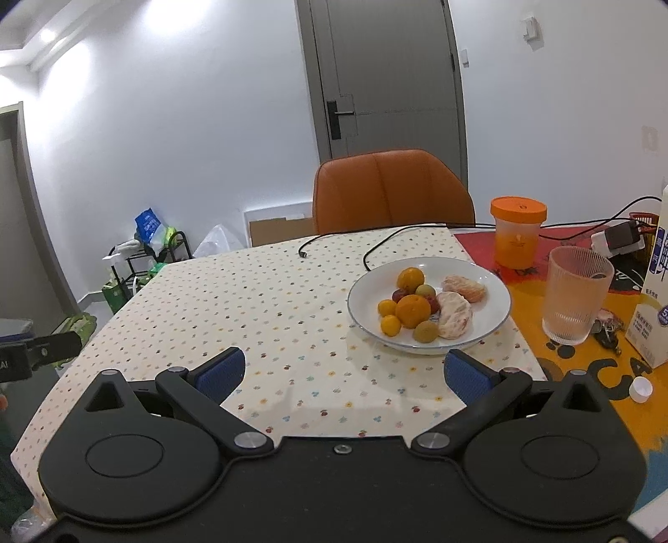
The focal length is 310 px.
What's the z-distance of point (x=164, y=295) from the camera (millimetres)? around 561 mm
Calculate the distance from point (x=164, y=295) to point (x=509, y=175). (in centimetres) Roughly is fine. around 140 cm
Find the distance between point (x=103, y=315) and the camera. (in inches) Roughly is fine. around 80 in
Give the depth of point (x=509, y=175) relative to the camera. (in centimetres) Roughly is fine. around 123 cm
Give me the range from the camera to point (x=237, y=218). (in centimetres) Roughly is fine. around 190 cm
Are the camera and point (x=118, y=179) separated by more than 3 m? no
